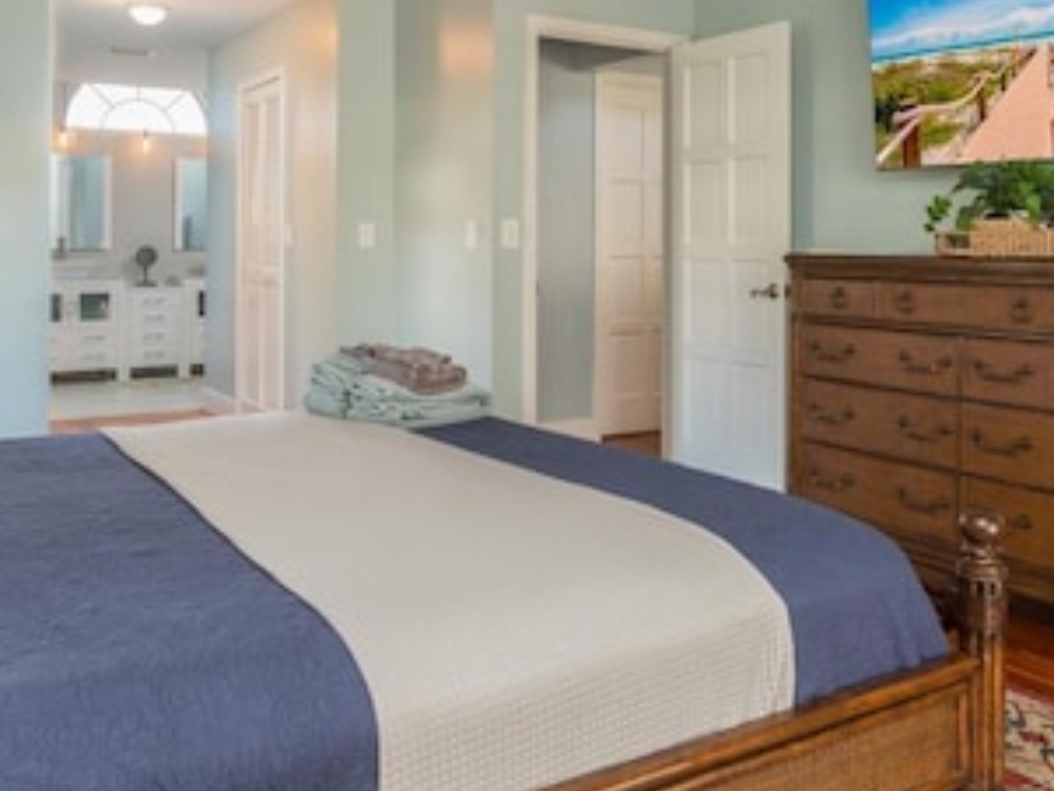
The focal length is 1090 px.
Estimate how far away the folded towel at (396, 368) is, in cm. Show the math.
Opposite edges: (341, 347), (467, 382)
Real span: about 34.8 cm
Apparent span = sqrt((467 - 341)^2 + (382 - 347)^2) = 131 px
Depth = focal length * real span / apparent span = 1090 * 34.8 / 131 = 289.6 cm
